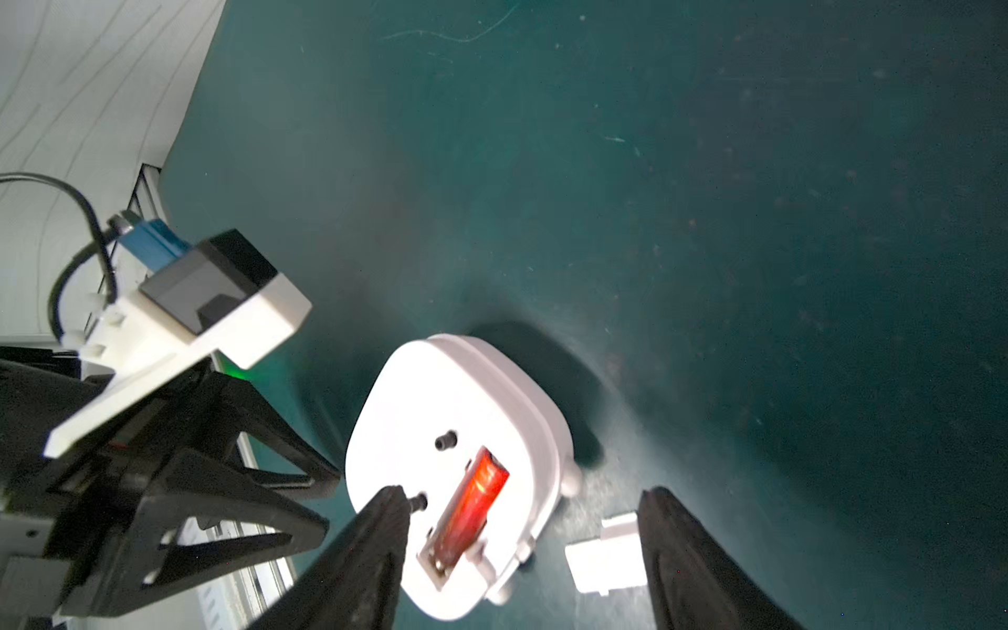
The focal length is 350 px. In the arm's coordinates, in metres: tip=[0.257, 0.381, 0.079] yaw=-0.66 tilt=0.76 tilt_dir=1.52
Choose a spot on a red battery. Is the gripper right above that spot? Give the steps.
Red battery: at (478, 507)
Going straight down, the gripper lands at: (570, 465)
Gap right in the image ≈ -0.031 m
Gap up in the image ≈ -0.014 m
Image right, in the arm's axes = (cos(yaw), sin(yaw)) = (cos(-0.66), sin(-0.66)) = (0.790, -0.613)
Image up, in the arm's axes = (-sin(yaw), cos(yaw)) = (0.613, 0.790)
Move = gap right × image right + gap up × image up = -0.031 × (0.790, -0.613) + (-0.014) × (0.613, 0.790) = (-0.033, 0.008) m
Target = tip + move = (0.257, 0.381) + (-0.033, 0.008) = (0.224, 0.389) m
Distance to move = √((-0.033)² + 0.008²) = 0.034 m
Lined up (within 0.02 m)? 0.034 ≥ 0.02, so no
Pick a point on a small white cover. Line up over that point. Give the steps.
Small white cover: at (605, 550)
Going straight down, the gripper lands at: (570, 465)
Gap right in the image ≈ 0.005 m
Gap up in the image ≈ -0.036 m
Image right, in the arm's axes = (cos(yaw), sin(yaw)) = (cos(-0.66), sin(-0.66)) = (0.790, -0.613)
Image up, in the arm's axes = (-sin(yaw), cos(yaw)) = (0.613, 0.790)
Move = gap right × image right + gap up × image up = 0.005 × (0.790, -0.613) + (-0.036) × (0.613, 0.790) = (-0.018, -0.032) m
Target = tip + move = (0.257, 0.381) + (-0.018, -0.032) = (0.239, 0.349) m
Distance to move = √((-0.018)² + (-0.032)²) = 0.037 m
Lined up before moving (within 0.02 m)? 0.037 ≥ 0.02, so no
